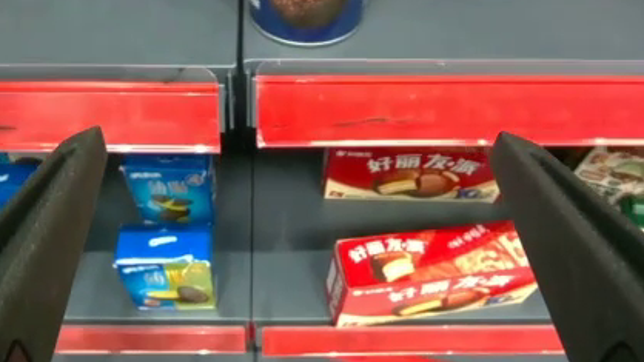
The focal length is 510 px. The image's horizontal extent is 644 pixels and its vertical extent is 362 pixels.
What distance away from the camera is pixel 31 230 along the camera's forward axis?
0.276 feet

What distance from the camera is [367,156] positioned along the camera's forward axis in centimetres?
66.1

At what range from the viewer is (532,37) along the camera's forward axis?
32.1cm

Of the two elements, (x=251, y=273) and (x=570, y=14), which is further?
(x=251, y=273)

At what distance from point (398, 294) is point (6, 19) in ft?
1.53

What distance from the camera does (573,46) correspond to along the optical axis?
0.32 meters

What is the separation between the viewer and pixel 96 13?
0.29m

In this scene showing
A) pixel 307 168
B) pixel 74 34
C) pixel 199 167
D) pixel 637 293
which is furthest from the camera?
pixel 307 168

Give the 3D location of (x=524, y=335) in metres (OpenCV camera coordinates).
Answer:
(0.247, 0.190, 0.665)

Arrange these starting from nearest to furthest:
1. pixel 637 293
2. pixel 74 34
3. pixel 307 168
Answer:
1. pixel 637 293
2. pixel 74 34
3. pixel 307 168

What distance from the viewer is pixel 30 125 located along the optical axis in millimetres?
279

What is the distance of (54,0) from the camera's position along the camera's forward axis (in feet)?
0.97

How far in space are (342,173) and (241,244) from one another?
0.17 metres

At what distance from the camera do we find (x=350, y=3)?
0.943 feet

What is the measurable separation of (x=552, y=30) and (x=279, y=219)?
1.507 feet

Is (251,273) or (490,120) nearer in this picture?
(490,120)

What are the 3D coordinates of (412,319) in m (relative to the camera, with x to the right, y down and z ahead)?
(0.108, 0.171, 0.651)

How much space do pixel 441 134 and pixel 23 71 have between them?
250 mm

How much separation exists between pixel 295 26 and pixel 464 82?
10.5 centimetres

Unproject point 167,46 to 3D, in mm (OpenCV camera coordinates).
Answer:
(-91, -79, 285)

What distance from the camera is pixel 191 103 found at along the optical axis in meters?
0.29

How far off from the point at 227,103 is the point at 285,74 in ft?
0.13

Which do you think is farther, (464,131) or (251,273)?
(251,273)
